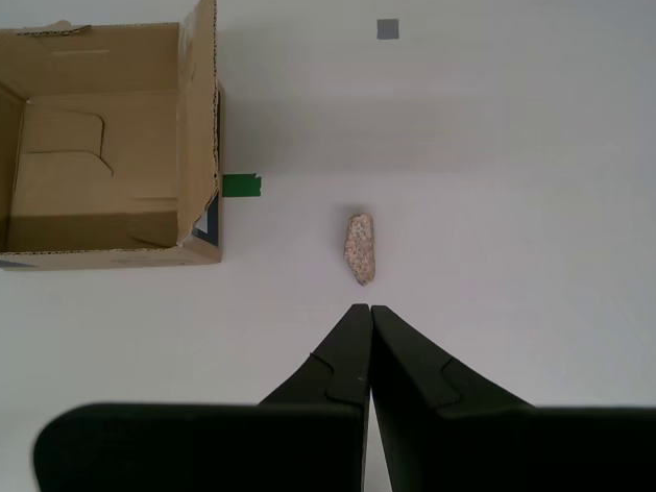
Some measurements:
Input: What is the distance between the camera and pixel (44,363)?
Output: about 16.2 inches
Input: Estimate depth: pixel (104,383).
Output: about 15.9 inches
Input: What's the camera's distance to pixel (20,32)?
Output: about 14.4 inches
Input: Out of pixel (329,30) and pixel (404,449), which is closer in?
Output: pixel (404,449)
Input: Please estimate how far pixel (397,81) lies from pixel (404,449).
Output: about 17.8 inches
Input: Say the depth of pixel (609,160).
Output: about 16.8 inches
